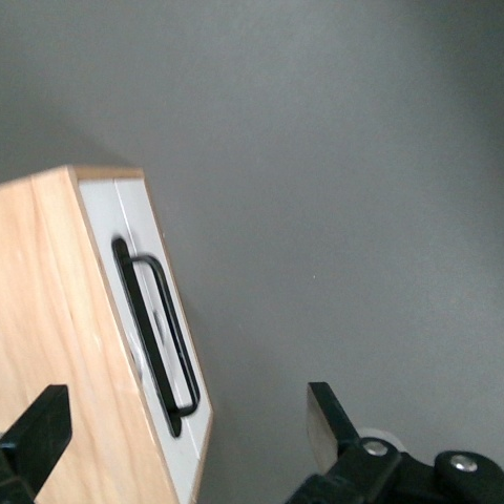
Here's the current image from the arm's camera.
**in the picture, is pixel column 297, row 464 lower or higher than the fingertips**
lower

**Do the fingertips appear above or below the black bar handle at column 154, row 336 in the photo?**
below

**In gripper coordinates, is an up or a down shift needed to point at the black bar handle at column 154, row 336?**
down

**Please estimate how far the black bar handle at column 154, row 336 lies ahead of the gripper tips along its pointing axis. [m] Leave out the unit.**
0.228

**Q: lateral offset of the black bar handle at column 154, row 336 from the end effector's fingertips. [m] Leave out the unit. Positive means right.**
-0.049

